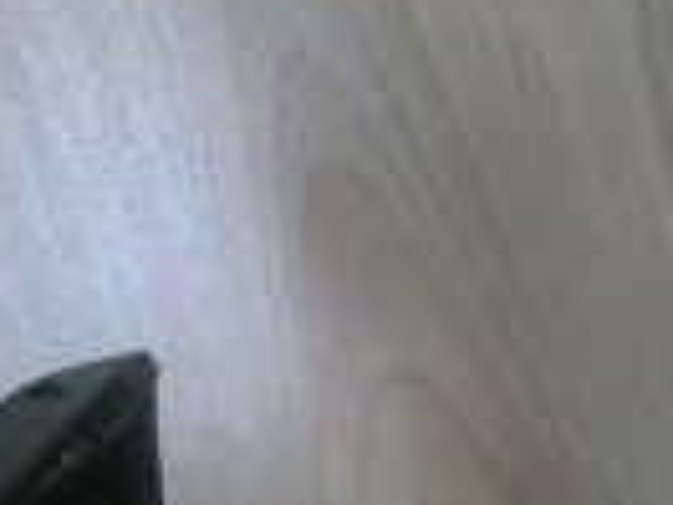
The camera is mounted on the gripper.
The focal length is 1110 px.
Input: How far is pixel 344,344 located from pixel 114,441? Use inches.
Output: 2.7
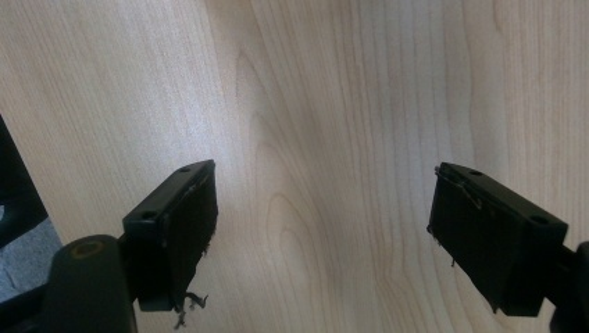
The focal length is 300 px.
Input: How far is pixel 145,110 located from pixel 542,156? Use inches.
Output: 8.6
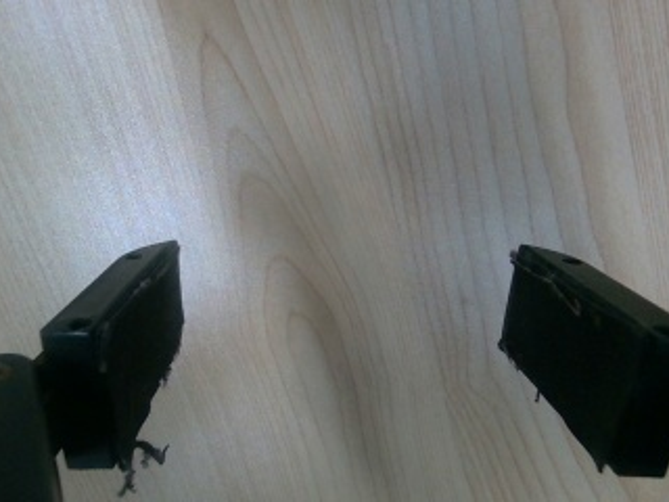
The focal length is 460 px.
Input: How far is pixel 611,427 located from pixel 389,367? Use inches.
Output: 4.0
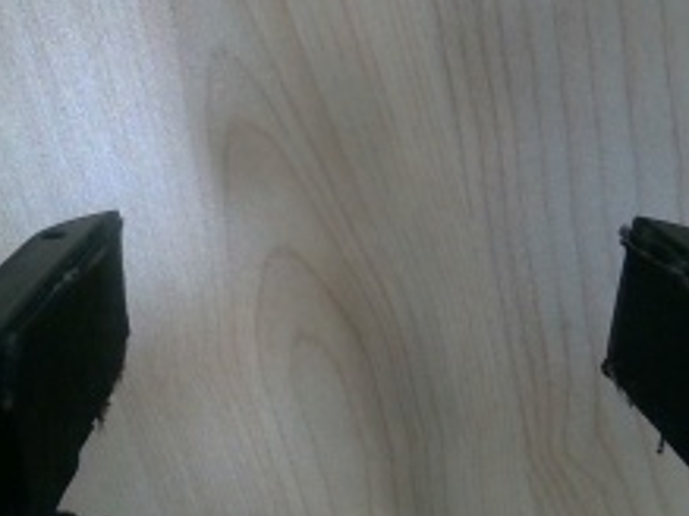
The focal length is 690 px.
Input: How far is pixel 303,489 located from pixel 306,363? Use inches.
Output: 1.3
